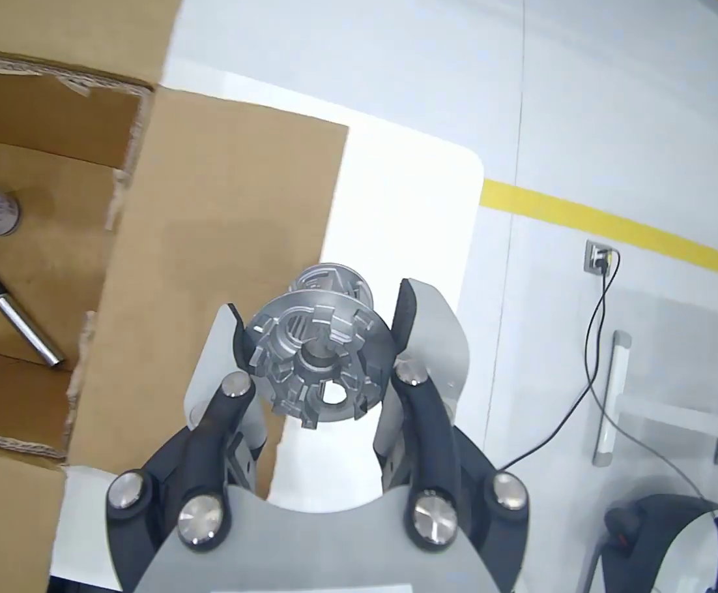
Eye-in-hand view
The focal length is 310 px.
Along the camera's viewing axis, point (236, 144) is 18 cm out.
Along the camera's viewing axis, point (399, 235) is 38 cm out.
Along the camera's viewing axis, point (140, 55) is 17 cm out.
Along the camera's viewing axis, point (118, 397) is 17 cm out.
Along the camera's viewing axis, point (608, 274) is 121 cm out.
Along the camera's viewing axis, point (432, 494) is 6 cm out.
